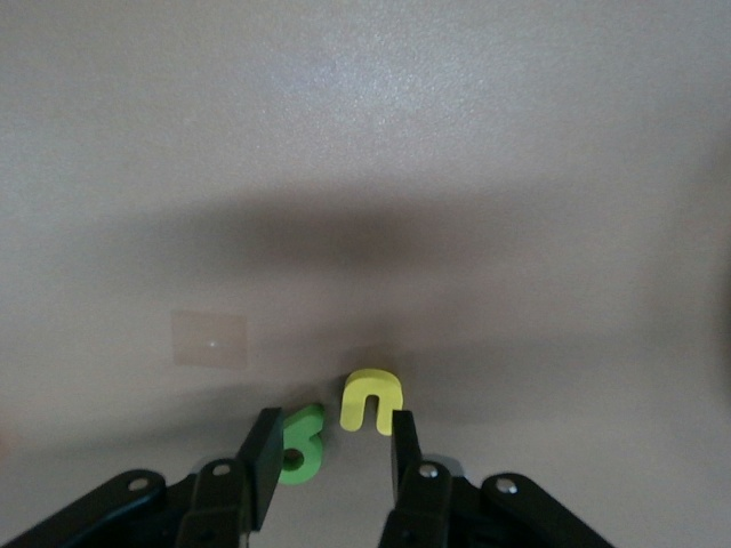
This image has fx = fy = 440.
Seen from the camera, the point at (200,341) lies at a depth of 17.5 centimeters.
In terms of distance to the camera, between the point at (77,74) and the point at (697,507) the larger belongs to the point at (697,507).
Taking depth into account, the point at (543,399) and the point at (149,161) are 17.6 centimeters apart.
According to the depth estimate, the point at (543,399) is 17.8 centimeters from the camera.
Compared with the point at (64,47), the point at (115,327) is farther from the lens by 2.5 centimeters.
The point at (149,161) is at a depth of 15.8 centimeters.
